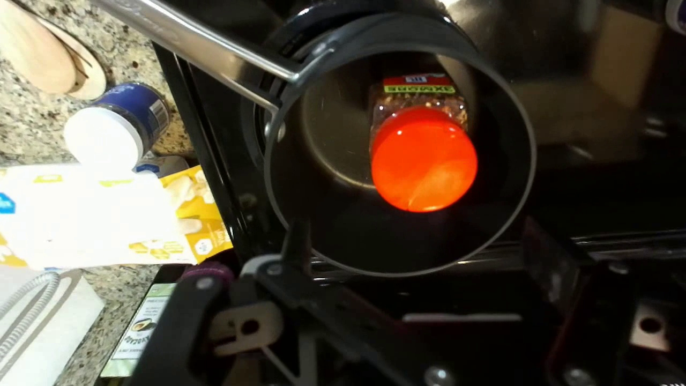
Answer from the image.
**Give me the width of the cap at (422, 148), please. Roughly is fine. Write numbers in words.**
five centimetres

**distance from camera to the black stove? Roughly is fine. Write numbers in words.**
thirty-four centimetres

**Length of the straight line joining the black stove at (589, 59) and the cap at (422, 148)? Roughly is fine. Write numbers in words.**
twenty-four centimetres

